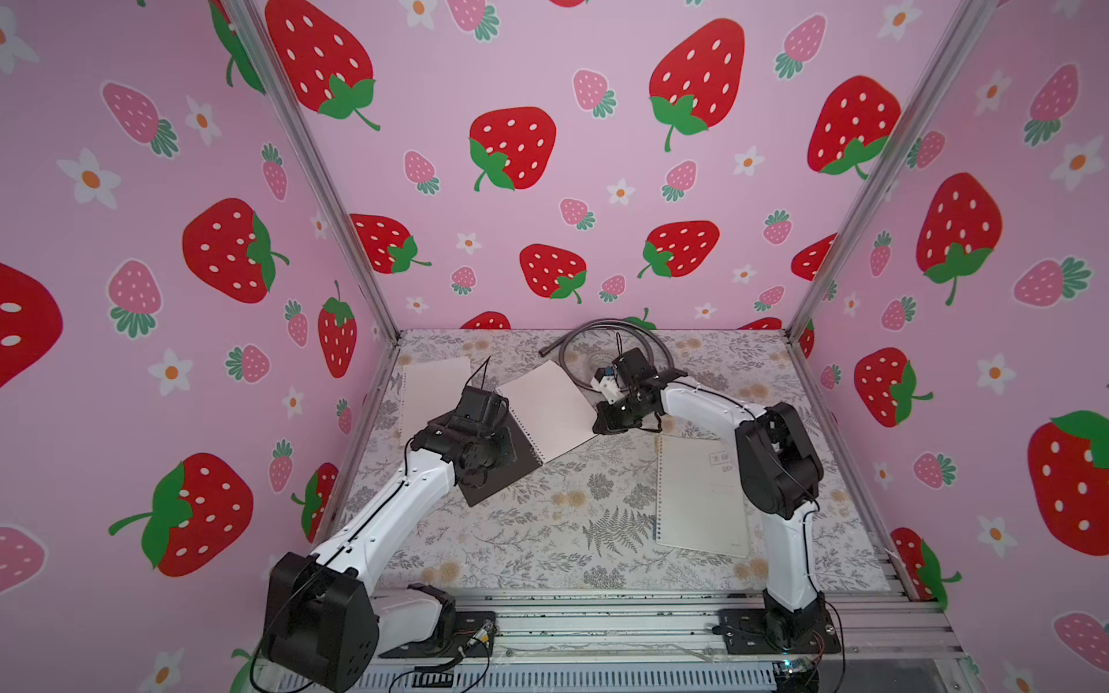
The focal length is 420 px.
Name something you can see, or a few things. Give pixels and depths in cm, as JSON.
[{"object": "white spiral notebook", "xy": [688, 502], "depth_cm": 100.8}]
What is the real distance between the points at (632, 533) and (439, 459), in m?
0.488
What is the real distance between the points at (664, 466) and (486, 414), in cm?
48.2
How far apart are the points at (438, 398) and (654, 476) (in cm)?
57.4
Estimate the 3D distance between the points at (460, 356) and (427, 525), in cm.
47.4
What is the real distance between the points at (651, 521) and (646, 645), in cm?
22.5
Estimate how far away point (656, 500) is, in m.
0.917
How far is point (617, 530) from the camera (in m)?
0.878
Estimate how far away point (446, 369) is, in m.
1.152
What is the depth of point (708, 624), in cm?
78.3
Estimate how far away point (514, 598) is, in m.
0.822
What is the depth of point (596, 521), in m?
0.890
